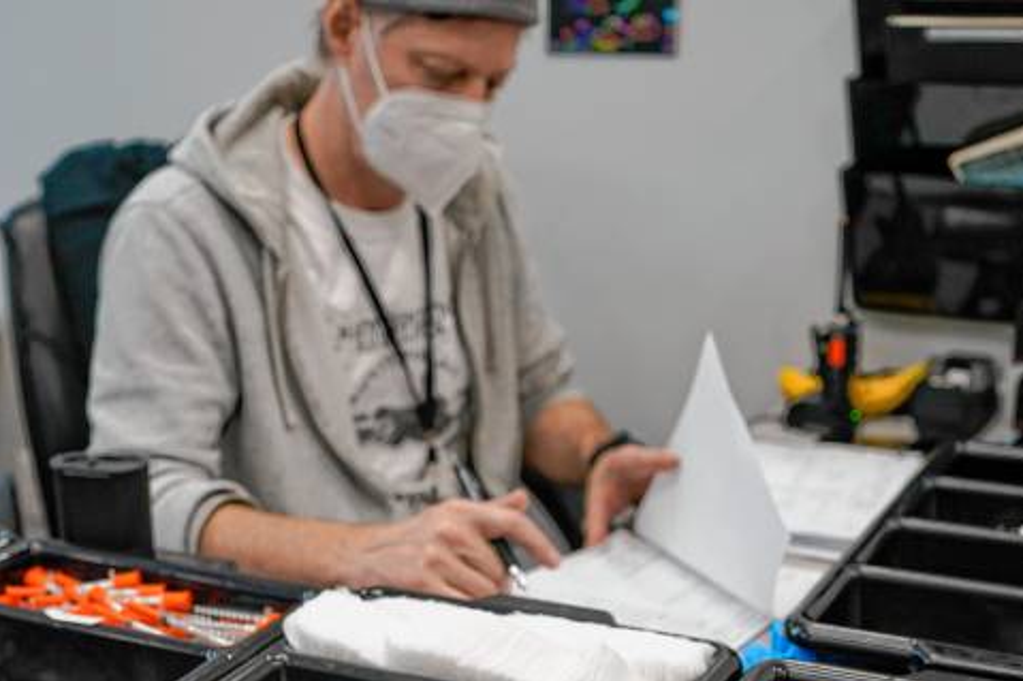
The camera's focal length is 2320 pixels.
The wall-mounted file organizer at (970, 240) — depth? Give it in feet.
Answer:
8
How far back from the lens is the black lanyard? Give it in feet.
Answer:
7
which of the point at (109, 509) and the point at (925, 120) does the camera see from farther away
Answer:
point at (925, 120)
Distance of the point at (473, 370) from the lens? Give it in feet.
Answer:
8
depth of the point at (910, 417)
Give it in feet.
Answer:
8
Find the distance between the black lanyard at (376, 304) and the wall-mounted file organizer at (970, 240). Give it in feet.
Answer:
2
